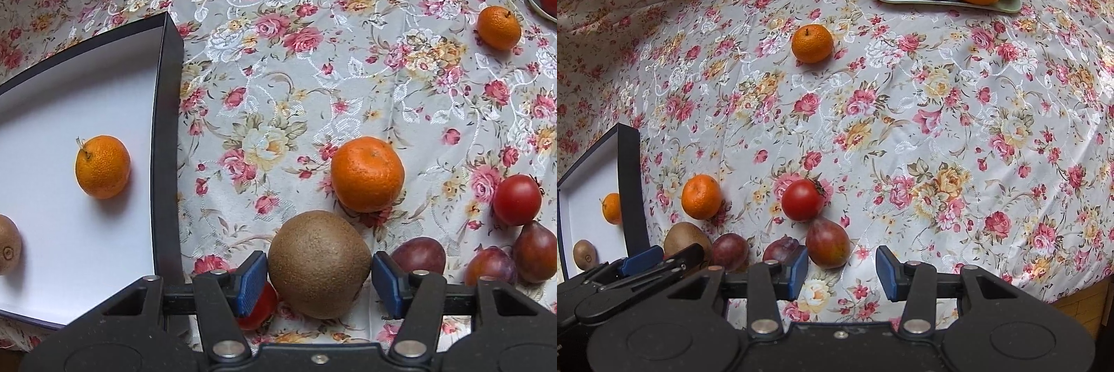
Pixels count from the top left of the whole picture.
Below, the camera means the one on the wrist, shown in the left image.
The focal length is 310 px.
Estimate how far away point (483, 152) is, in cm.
20.1
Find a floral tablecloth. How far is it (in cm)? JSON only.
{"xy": [318, 61], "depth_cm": 21.4}
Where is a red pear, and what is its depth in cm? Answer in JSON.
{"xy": [536, 252], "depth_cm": 16.2}
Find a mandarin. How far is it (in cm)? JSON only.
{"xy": [103, 166], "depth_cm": 16.1}
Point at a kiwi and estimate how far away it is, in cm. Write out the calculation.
Position in the image: (320, 263)
Edges: (272, 240), (361, 287)
Apparent size = sqrt((361 - 272)^2 + (287 - 240)^2) = 101 px
Real size: about 5.2 cm
Depth = focal length * real size / apparent size = 310 * 5.2 / 101 = 16.0 cm
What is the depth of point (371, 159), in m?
0.17
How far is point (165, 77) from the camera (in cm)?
17.6
